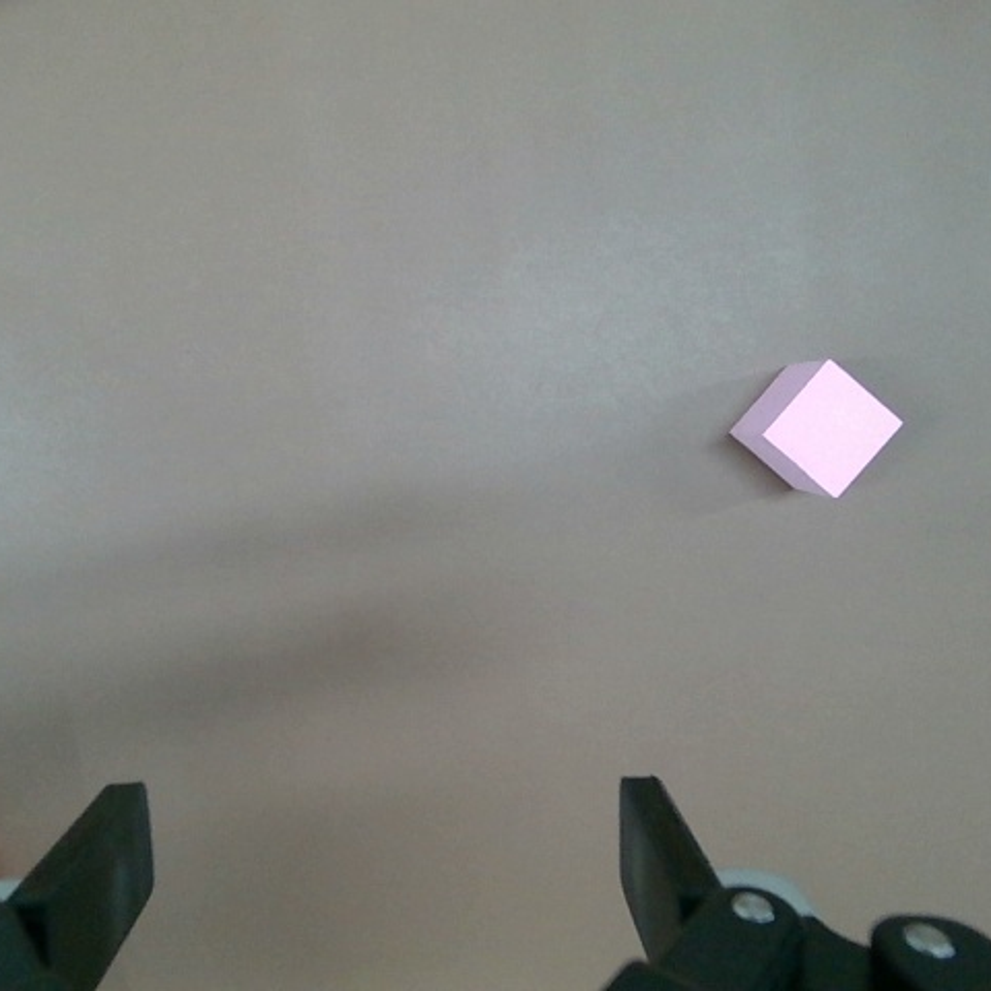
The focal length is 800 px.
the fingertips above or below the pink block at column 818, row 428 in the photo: Below.
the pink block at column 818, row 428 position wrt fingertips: Right 23.8 centimetres, up 6.5 centimetres, forward 31.6 centimetres.
